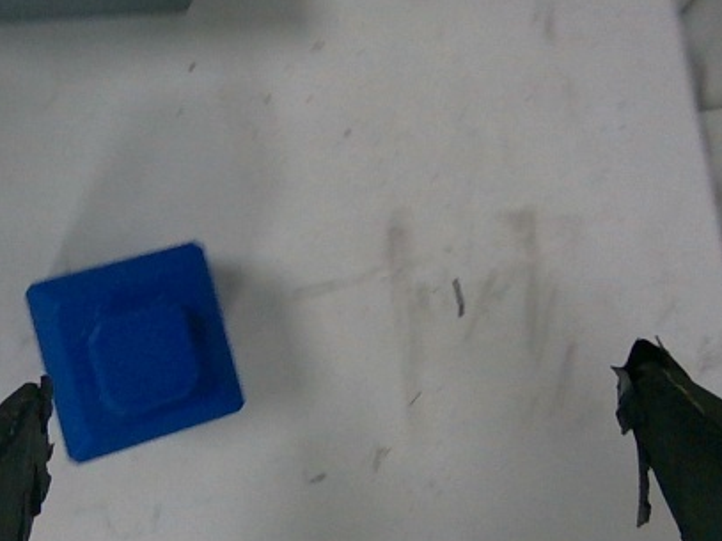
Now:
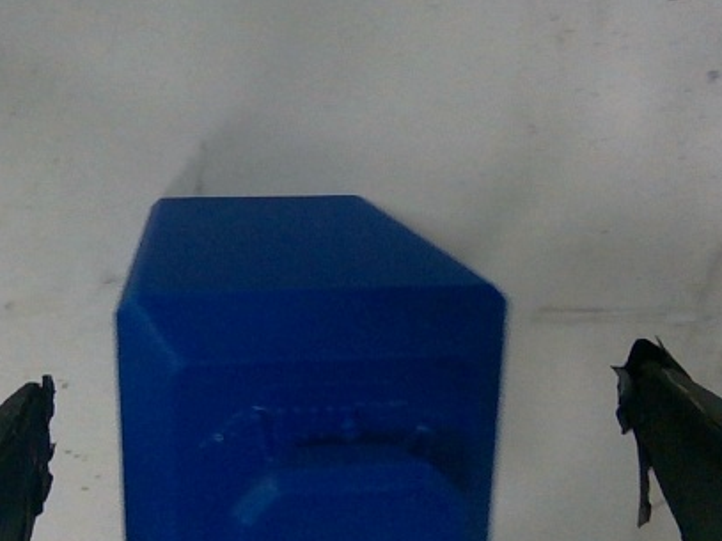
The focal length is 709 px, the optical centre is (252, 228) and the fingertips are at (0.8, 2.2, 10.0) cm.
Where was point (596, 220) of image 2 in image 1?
[311, 228]
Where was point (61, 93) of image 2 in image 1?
out of view
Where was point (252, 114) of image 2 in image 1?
[85, 223]
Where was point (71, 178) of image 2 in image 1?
out of view
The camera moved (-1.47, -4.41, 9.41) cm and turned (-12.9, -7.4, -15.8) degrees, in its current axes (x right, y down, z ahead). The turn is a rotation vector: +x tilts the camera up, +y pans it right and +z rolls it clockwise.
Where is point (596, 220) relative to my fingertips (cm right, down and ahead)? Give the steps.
Match in image 1: (311, 228)
Lens distortion: small
Without the rotation = (311, 228) rotated by (12.9, 7.4, 15.8) degrees = (427, 96)
Shift in x = 427 - 596 = -169 px
Pixels from centre = 427 - 252 = 175 px
Depth = (focal length × move right - pixels from centre × move ahead) / shift = (709 × (-1.47) - 175 × 9.41) / (-169) = (-1042.23 - 1646.75) / (-169) = -2688.98 / (-169) = 15.9 cm
Right of the camera = (x - centre x) × depth / focal length = (596 - 252) × 15.9 / 709 = 7.7 cm
Down from the camera = (y - centre y) × depth / focal length = (220 - 228) × 15.9 / 709 = -0.2 cm
From the fingertips = (right, down, depth) - fingertips = (7.7, -0.2, 15.9) - (0.8, 2.2, 10.0) = (6.9, -2.4, 5.9) cm
Would the fingertips close on that exact spot? no
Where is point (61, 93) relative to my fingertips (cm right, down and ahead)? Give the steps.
Match in image 1: out of view, so can't triangulate
Depth by eye ≈ 13.8 cm
Right of the camera = (x - centre x) × depth / focal length = (61 - 252) × 13.8 / 709 = -3.7 cm
Down from the camera = (y - centre y) × depth / focal length = (93 - 228) × 13.8 / 709 = -2.6 cm
From the fingertips = (right, down, depth) - fingertips = (-3.7, -2.6, 13.8) - (0.8, 2.2, 10.0) = (-4.5, -4.8, 3.8) cm
Would the fingertips close on that exact spot? no
